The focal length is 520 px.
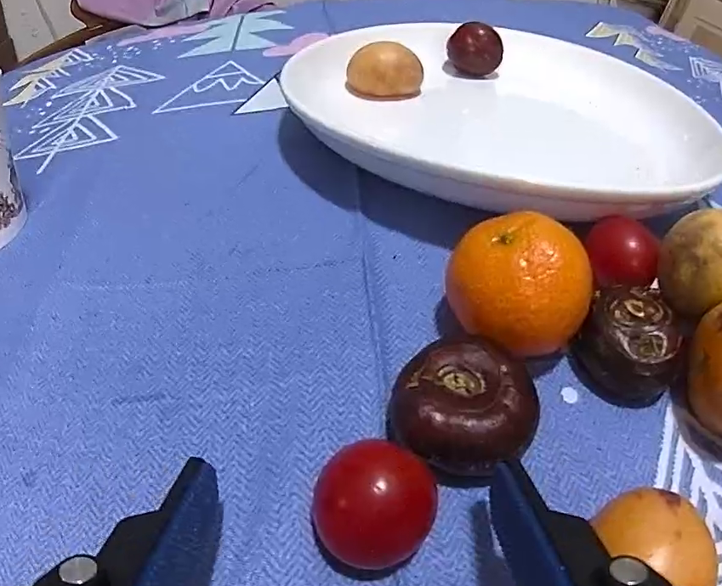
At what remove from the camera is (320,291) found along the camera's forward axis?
190 millimetres

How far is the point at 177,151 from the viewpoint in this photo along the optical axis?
10.96 inches

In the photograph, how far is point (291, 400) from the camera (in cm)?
15.5

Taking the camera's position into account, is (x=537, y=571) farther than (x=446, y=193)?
No

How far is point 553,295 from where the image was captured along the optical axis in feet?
0.474

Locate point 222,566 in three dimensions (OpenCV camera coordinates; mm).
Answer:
(-35, 69, 116)

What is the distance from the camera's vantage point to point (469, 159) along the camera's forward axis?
0.249 metres

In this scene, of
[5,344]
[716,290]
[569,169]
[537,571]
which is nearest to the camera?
[537,571]

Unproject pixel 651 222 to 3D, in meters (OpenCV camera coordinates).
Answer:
(0.142, -0.037, 0.226)

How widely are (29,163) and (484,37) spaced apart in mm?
314

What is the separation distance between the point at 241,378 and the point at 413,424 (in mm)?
60

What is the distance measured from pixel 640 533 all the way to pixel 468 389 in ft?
0.197

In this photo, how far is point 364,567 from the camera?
0.110 meters

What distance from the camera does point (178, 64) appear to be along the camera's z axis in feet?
1.301

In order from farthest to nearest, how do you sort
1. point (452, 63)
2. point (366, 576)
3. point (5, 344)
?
point (452, 63)
point (5, 344)
point (366, 576)

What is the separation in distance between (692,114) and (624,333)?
0.216m

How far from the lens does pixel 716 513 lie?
0.403 ft

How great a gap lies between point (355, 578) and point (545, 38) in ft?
1.259

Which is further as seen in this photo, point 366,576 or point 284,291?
point 284,291

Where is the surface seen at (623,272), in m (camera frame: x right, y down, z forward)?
(0.095, -0.009, 0.174)

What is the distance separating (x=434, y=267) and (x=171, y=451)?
0.118m

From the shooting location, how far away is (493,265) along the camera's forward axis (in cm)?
14.9
